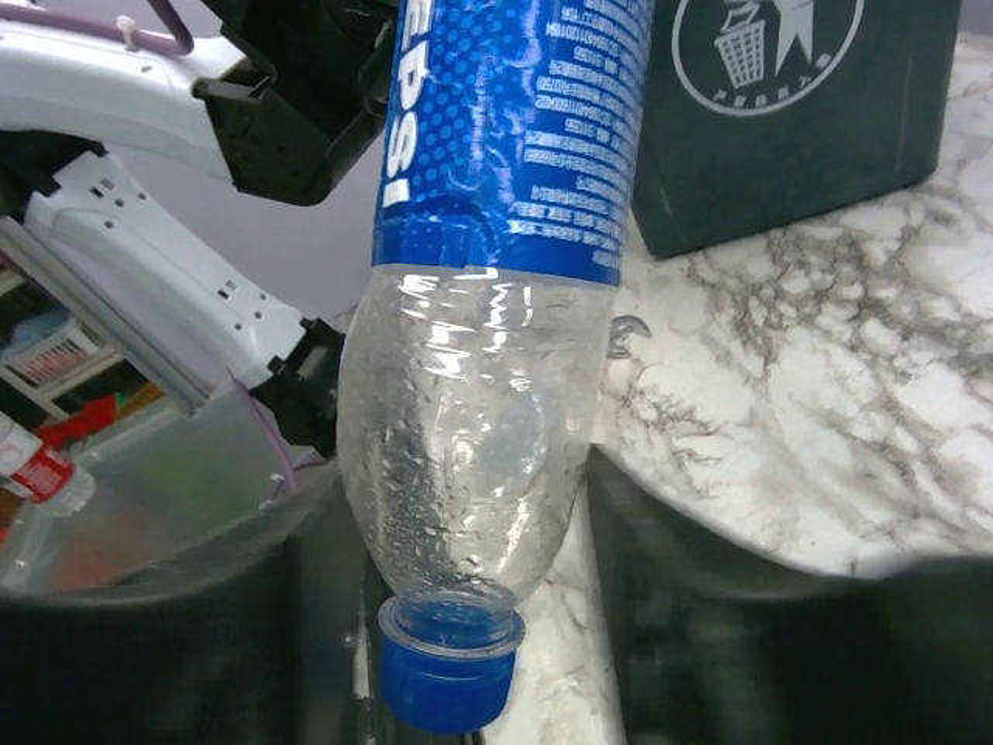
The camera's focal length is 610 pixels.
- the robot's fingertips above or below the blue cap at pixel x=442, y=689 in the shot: above
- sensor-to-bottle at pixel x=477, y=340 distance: 10.9 cm
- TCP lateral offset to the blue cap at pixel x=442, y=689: 0.6 cm left
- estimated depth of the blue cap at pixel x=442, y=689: 11.5 cm
